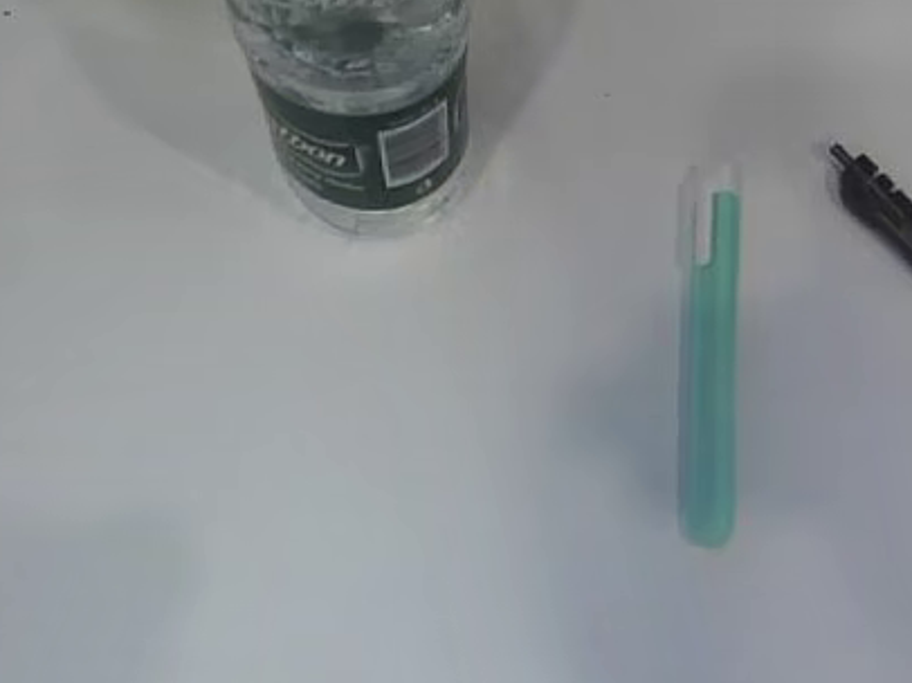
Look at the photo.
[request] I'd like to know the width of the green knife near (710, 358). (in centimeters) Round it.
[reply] 2 centimeters
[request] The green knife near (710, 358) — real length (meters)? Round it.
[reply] 0.12 meters
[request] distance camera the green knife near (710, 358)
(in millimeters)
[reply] 355 millimeters
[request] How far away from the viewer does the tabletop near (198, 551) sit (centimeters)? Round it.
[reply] 33 centimeters
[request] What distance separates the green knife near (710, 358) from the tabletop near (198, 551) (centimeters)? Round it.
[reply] 17 centimeters
